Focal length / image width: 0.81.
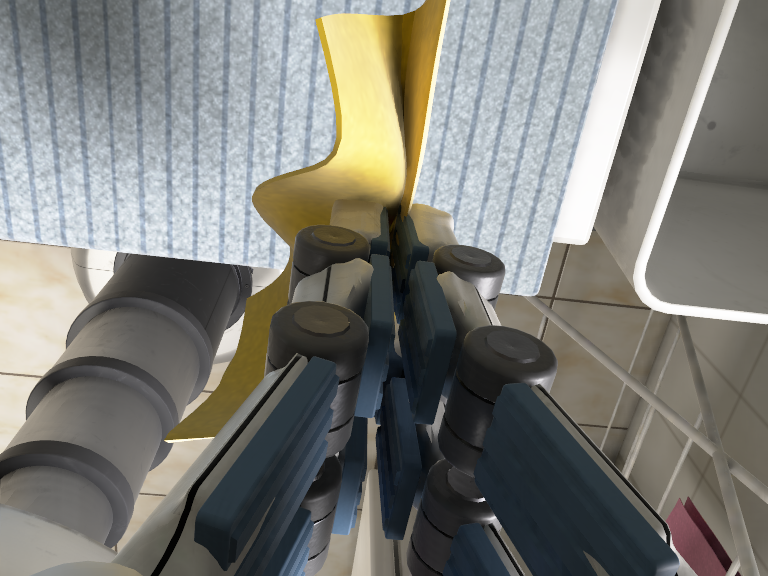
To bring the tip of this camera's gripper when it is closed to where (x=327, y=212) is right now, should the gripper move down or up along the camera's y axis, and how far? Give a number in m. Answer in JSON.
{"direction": "up", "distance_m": 0.026}

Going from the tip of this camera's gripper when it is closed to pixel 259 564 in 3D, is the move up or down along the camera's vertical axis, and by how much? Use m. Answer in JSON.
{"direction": "down", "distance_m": 0.024}

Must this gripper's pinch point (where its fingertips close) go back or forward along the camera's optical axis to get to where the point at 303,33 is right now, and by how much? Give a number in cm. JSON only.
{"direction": "forward", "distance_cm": 20.0}

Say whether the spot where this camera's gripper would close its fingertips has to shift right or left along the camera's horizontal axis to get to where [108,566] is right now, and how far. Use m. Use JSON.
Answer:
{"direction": "left", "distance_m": 0.022}

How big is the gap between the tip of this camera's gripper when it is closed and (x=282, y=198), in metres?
0.038

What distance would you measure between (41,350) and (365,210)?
150.4cm

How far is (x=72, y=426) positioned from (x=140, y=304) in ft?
0.632

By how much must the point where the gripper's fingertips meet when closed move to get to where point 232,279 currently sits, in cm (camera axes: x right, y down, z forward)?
(-21.2, -1.9, 73.5)

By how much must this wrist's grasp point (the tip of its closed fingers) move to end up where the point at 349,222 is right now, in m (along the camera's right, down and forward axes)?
(-0.007, -0.022, -0.013)

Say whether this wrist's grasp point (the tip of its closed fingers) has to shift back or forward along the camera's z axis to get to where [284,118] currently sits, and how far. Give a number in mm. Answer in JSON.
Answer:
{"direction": "forward", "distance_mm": 220}

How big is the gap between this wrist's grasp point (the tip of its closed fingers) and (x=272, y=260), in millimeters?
271

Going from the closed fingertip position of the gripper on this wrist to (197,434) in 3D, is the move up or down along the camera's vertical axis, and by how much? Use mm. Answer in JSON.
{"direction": "down", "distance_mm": 35}

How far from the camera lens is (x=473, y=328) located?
0.107m

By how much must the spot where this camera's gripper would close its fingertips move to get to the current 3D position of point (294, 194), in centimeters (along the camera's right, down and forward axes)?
(-2.0, -3.0, 0.0)

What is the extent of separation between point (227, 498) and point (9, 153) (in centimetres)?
38.5

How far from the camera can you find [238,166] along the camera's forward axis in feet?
1.249

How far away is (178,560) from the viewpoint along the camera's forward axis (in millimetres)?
60

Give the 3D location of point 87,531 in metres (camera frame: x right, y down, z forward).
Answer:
(-0.228, 0.187, 0.484)

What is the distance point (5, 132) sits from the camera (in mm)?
367

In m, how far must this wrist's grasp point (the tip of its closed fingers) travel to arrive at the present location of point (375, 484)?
1.438
